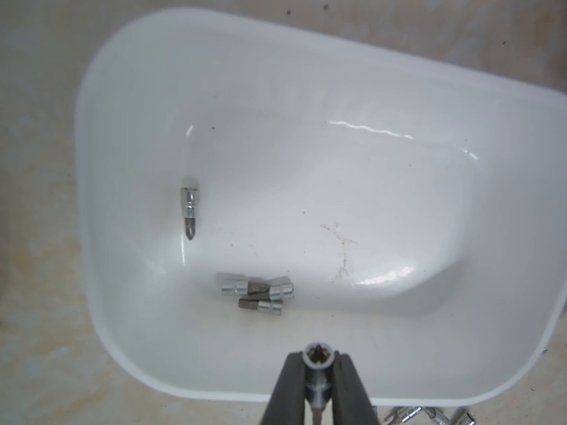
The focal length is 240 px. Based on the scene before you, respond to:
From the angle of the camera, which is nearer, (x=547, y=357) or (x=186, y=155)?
(x=186, y=155)

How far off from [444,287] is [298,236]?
0.124m

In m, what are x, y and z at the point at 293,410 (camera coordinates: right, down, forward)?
(0.003, 0.049, 0.062)

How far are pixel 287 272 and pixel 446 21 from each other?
18.9 cm

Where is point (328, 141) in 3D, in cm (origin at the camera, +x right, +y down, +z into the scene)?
(3.1, -4.4, 15.8)

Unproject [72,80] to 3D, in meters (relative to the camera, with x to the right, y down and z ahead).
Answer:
(-0.123, -0.073, 0.158)

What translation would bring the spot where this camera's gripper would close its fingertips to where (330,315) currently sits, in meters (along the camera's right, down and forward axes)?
(0.028, 0.022, 0.090)

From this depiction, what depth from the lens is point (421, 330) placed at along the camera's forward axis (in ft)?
0.588

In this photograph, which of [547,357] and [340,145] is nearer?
[340,145]

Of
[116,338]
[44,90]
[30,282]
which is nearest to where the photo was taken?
[116,338]

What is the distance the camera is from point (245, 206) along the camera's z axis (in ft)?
0.551

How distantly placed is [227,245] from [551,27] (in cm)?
25.9

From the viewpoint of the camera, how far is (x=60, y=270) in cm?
18.1

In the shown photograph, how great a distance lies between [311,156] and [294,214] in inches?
1.53

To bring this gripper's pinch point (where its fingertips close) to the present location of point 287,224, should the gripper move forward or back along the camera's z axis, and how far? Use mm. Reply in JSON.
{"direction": "forward", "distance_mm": 77}

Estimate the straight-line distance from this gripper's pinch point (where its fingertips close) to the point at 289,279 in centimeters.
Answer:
8.5

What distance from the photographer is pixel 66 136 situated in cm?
16.4

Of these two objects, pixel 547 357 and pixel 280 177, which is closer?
pixel 280 177

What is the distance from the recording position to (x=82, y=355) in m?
0.194

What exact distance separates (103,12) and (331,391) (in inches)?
8.34

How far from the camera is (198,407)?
0.668 feet

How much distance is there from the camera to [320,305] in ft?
0.594

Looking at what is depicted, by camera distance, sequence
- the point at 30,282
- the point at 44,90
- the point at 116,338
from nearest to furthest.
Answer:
the point at 116,338 < the point at 44,90 < the point at 30,282

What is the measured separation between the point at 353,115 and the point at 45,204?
0.683 feet

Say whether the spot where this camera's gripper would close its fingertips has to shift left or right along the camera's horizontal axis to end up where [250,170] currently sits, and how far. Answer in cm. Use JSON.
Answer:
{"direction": "left", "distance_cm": 3.1}

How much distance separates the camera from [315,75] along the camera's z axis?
0.151m

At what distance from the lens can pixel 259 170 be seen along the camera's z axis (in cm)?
16.3
